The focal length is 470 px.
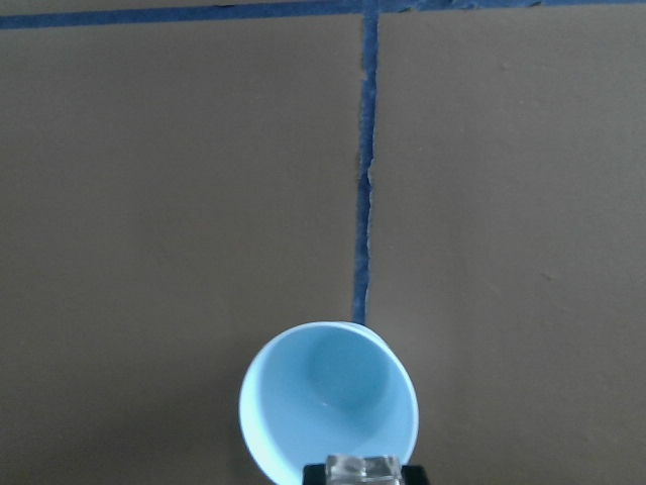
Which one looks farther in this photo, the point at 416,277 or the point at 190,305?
the point at 190,305

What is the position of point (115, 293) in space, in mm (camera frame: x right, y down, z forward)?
(-138, 35, 308)

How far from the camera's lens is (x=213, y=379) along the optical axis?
29.6cm

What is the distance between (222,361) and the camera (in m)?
0.295

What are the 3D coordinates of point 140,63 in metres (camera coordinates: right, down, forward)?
(-0.123, -0.119, 0.312)

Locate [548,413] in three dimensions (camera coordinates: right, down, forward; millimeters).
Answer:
(128, 99, 266)

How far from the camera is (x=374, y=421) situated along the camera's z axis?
0.847 feet

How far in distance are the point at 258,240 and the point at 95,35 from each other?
0.599 feet

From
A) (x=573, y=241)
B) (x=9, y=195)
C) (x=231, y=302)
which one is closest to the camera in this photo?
(x=573, y=241)

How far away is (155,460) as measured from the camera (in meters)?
0.299

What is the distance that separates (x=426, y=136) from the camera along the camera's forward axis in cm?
28.2

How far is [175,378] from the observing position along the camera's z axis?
30.0cm

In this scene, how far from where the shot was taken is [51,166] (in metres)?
0.319

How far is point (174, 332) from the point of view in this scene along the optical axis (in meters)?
0.301

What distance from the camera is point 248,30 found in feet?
0.990

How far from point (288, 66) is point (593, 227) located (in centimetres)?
20.7

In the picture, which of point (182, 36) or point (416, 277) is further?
point (182, 36)

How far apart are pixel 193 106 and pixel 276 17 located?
0.078 meters

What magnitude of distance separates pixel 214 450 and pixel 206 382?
0.139 feet

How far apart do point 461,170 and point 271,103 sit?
126 mm

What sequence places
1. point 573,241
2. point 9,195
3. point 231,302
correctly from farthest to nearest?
point 9,195
point 231,302
point 573,241

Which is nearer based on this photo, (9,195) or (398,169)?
(398,169)

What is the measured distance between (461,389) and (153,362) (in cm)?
19.3
